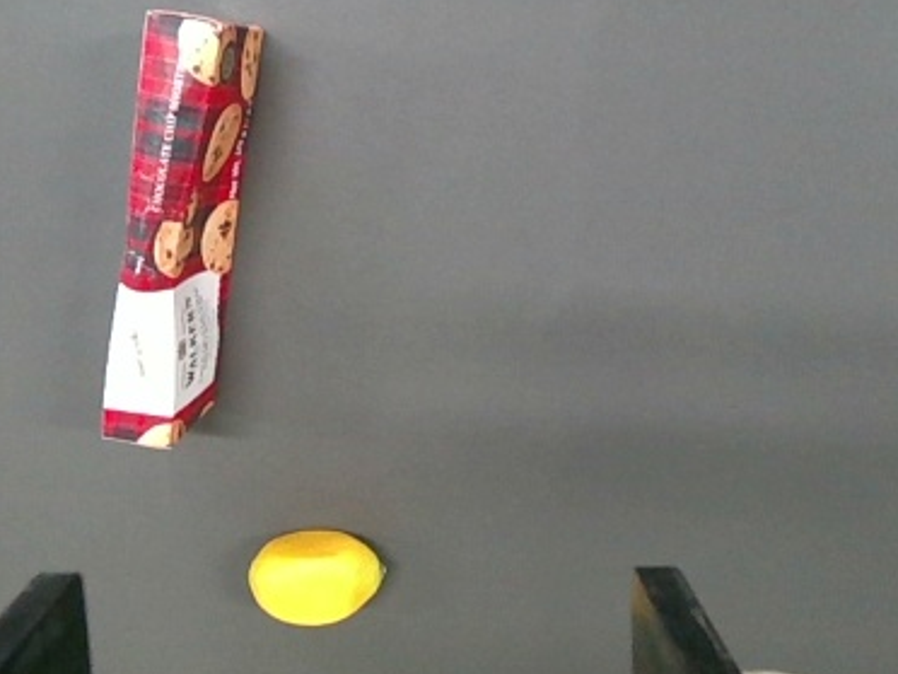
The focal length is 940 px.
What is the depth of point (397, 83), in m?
0.543
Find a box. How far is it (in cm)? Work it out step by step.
Position in the image: (199, 73)
Edge pixels: (149, 445), (206, 17)
Size in pixels = sqrt((206 - 149)^2 + (445 - 17)^2) = 432 px
Real size ≈ 22.5 cm
Distance = focal length * real size / size in pixels = 940 * 22.5 / 432 = 49.0 cm
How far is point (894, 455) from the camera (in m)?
0.595
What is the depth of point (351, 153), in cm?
55.2
